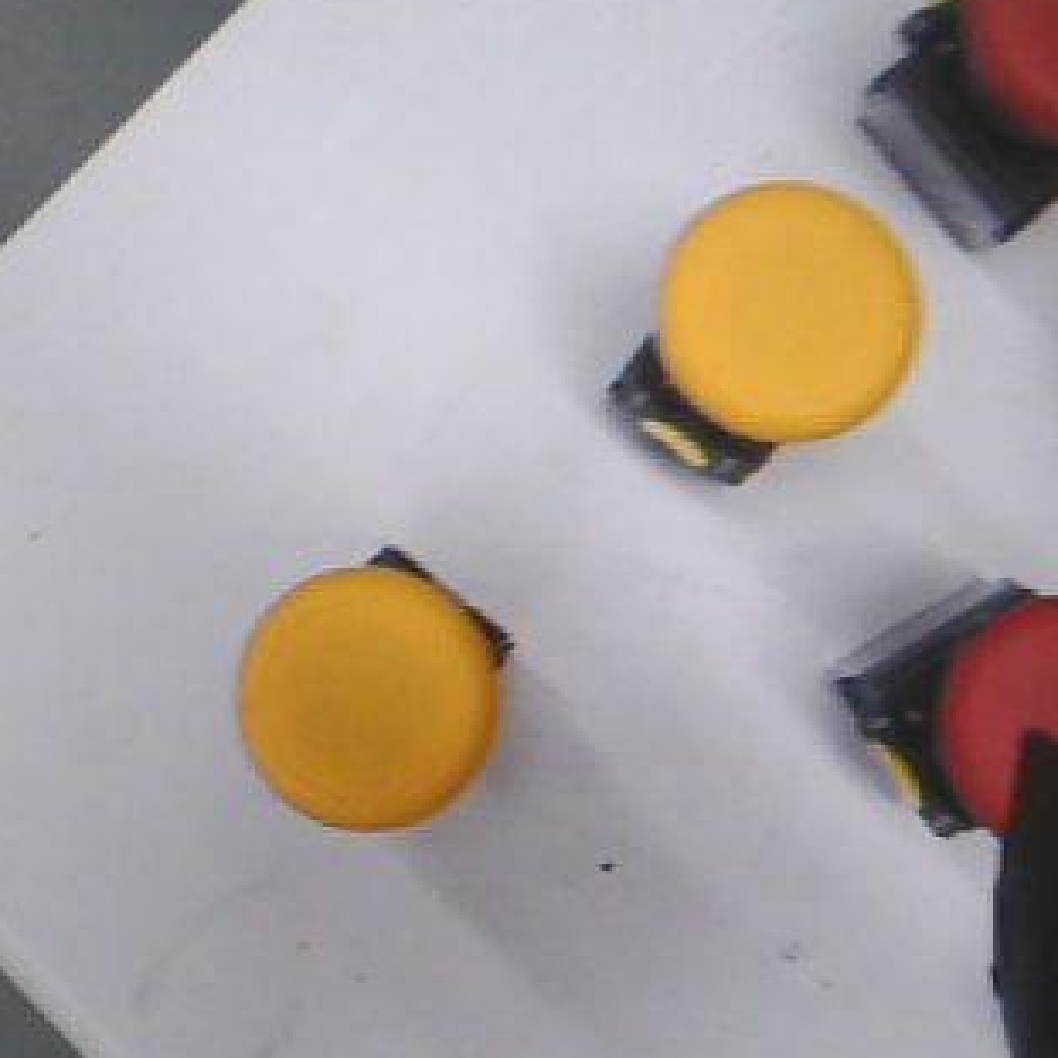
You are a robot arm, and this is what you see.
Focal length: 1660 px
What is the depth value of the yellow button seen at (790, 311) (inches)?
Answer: 9.5in.
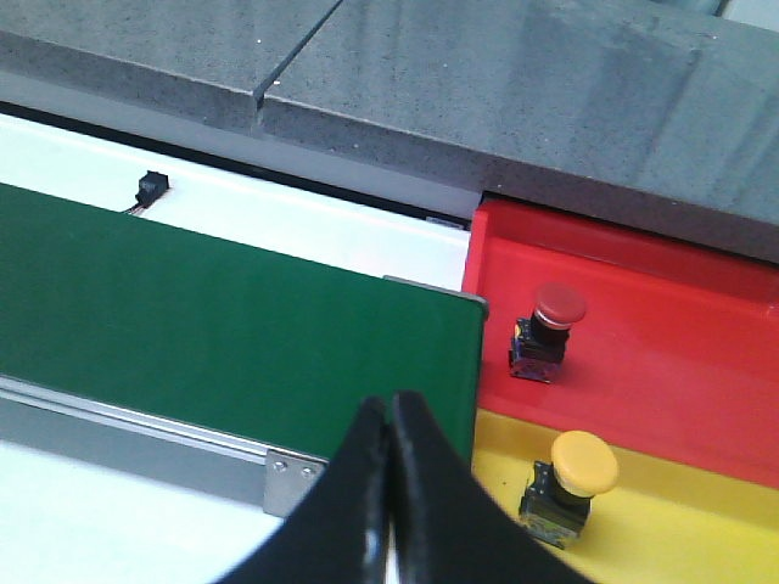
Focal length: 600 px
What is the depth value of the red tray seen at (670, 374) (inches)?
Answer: 19.6in.
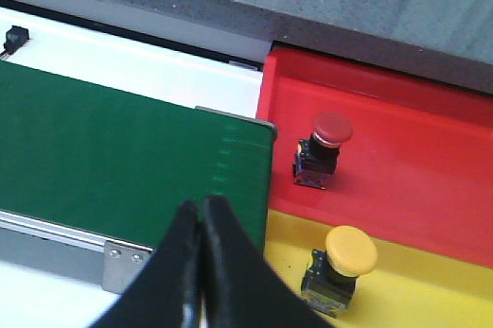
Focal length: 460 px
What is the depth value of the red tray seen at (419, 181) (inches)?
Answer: 19.8in.
